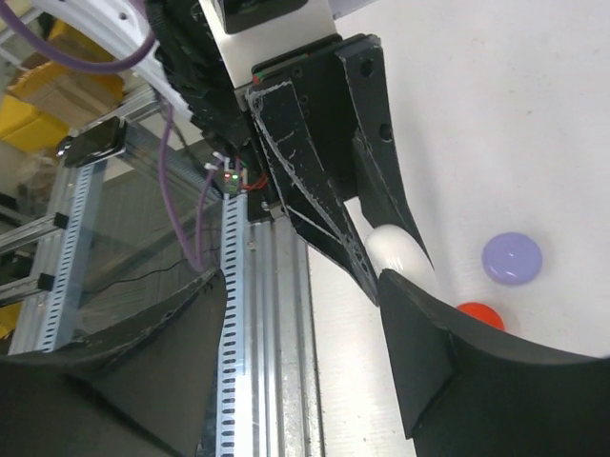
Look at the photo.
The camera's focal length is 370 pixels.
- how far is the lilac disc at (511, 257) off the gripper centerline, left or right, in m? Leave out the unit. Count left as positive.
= -0.185
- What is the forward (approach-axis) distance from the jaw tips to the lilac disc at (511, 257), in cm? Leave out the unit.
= 11.1
